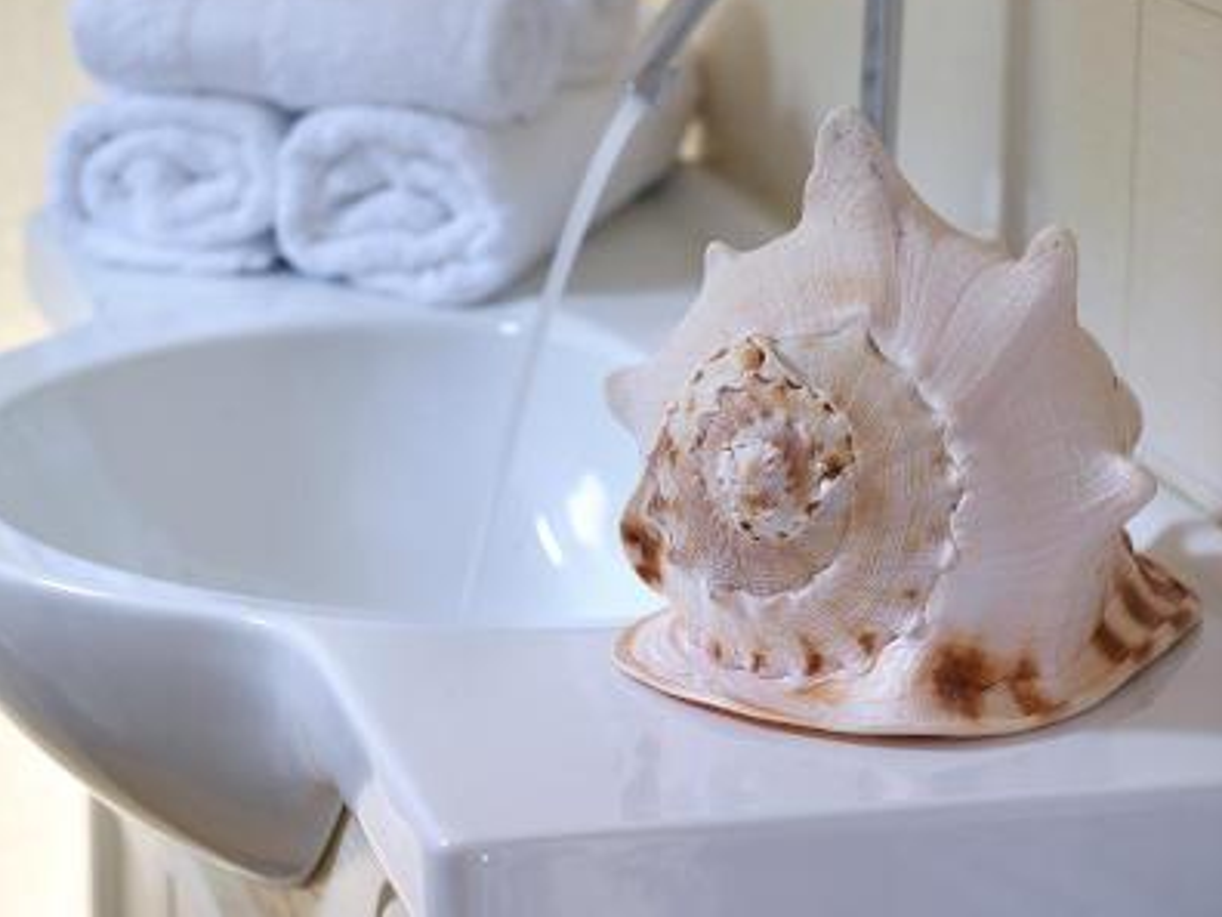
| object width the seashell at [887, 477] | 0.19m |
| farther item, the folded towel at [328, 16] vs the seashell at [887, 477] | The folded towel |
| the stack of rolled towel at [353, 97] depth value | 2.03m |
